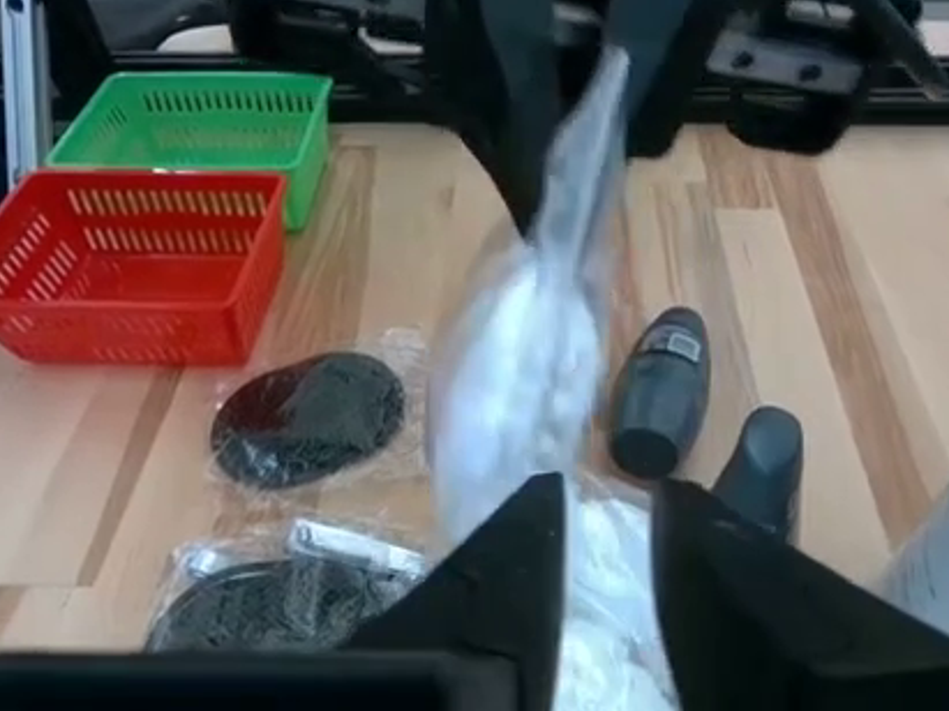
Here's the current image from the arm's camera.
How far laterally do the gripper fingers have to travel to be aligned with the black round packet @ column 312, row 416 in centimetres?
13 cm to the left

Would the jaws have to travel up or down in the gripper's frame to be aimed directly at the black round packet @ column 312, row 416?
down

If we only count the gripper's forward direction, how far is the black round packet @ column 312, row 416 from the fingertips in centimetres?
25 cm

